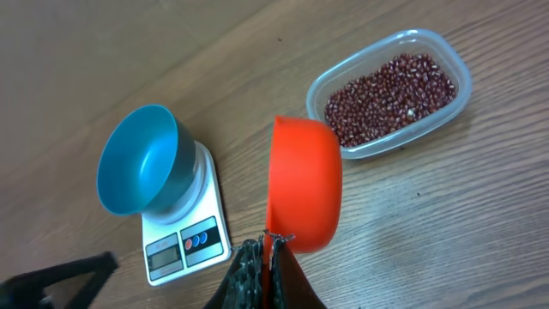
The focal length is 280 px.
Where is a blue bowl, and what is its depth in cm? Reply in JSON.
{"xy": [146, 175], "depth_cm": 46.6}
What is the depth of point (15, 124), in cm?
65.9
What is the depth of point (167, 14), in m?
0.514
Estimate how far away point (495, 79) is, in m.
0.313
